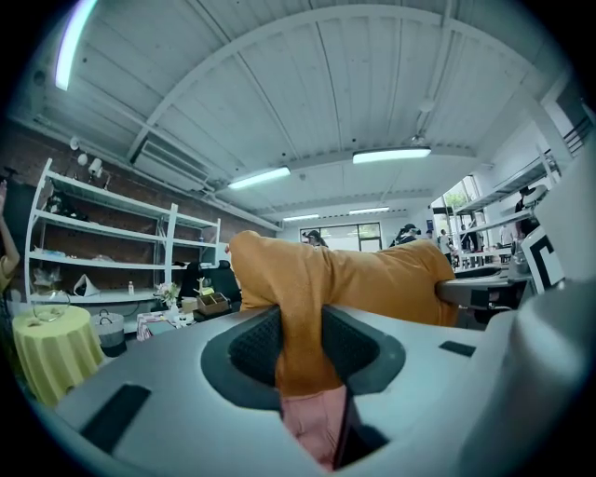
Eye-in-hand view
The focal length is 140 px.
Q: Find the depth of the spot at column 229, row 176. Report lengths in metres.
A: 2.61 m
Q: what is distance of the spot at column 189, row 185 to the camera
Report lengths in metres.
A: 2.20 m
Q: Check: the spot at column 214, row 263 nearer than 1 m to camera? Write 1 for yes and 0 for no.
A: 0
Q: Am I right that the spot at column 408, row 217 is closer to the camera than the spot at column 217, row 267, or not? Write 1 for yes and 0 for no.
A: 0
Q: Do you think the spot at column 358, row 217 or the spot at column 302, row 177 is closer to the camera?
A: the spot at column 302, row 177
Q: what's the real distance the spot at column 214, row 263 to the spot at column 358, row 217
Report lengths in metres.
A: 4.50 m
